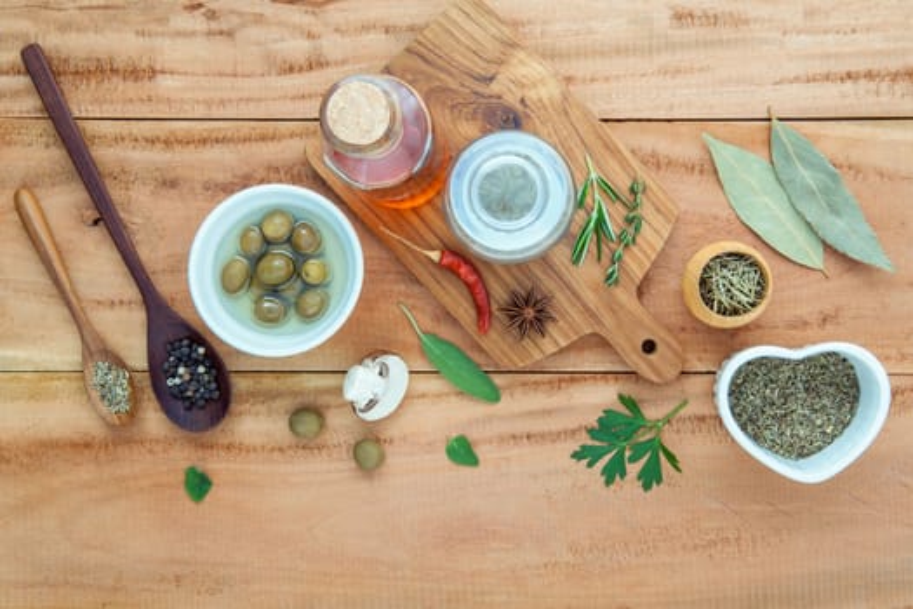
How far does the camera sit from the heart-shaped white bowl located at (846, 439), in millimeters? About 742 millimetres.
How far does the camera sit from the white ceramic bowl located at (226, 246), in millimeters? About 744 millimetres.
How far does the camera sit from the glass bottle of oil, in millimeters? About 689 millimetres.
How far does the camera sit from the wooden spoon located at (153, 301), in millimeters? About 769 millimetres.
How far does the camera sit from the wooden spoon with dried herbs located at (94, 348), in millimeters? About 776 millimetres.
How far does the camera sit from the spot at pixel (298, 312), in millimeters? About 746 millimetres.
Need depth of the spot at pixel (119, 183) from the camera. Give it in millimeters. About 775 millimetres.
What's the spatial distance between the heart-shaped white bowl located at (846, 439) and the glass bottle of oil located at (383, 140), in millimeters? About 308 millimetres.
